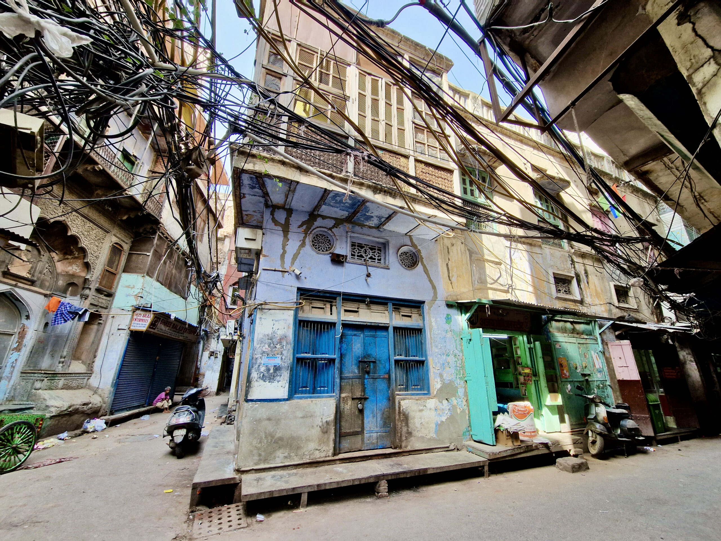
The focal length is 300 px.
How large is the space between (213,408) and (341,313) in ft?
34.4

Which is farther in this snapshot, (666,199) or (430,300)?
(430,300)

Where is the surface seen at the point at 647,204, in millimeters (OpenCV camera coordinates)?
(12854, -2950, 13250)

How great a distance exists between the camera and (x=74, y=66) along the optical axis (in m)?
2.66

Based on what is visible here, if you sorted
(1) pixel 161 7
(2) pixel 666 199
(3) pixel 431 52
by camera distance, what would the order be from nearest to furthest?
(1) pixel 161 7 → (2) pixel 666 199 → (3) pixel 431 52

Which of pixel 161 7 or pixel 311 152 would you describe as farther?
pixel 311 152

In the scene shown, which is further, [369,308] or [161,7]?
[369,308]

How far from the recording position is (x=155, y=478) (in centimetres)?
519

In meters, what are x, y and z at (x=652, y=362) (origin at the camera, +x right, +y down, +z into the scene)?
(9.10, 2.86, 9.20)

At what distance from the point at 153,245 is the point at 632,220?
14596mm

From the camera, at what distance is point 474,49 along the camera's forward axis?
3.76m

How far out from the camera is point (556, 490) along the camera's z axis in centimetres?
462

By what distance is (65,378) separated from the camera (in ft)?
29.2

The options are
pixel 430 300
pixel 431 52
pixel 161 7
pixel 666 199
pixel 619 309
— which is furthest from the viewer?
pixel 619 309

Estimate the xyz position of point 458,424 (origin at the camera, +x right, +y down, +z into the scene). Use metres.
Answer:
(2.03, 3.19, 6.14)

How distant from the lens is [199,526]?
354 centimetres

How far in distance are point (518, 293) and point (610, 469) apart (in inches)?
164

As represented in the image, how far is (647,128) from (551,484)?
5479mm

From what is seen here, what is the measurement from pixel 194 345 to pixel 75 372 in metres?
8.60

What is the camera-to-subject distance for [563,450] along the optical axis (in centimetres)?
606

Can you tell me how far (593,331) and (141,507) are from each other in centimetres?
1120

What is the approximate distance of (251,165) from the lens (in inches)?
197

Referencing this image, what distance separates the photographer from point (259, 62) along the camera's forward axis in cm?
602
